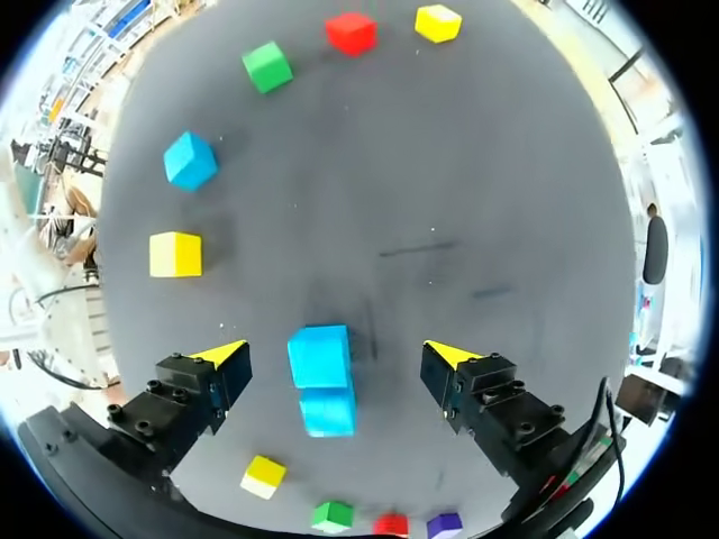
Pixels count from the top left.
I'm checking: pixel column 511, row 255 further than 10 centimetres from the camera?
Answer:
yep
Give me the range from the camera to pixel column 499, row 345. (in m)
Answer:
0.135 metres
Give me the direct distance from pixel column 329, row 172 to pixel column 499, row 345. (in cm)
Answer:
17.0 centimetres
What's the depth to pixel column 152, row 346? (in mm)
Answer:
170 millimetres
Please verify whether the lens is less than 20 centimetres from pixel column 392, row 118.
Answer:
yep
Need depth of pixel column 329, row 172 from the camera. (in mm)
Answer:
150 millimetres
